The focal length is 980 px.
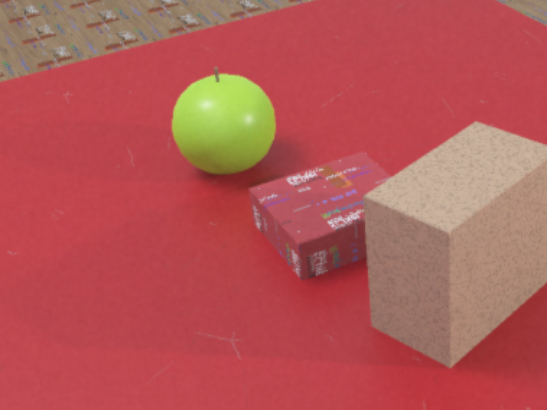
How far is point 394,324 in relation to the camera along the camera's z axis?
20.92 inches

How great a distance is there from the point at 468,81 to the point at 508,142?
268mm

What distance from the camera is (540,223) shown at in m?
0.532

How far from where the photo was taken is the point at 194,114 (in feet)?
2.188

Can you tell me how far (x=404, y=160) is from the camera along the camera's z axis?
0.695 meters

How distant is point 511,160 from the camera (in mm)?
514

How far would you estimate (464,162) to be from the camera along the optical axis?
51.7 centimetres

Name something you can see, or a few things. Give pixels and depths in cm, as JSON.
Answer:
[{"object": "box", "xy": [461, 240], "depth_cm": 47.7}]

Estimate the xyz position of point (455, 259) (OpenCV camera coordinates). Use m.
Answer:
(0.089, 0.027, 0.479)

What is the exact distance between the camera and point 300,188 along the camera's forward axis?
2.054 ft

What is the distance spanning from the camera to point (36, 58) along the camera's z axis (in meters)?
2.889

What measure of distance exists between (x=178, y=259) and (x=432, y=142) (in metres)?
0.213

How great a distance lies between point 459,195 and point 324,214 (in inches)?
4.91

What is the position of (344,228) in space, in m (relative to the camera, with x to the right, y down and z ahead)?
(0.042, 0.014, 0.585)
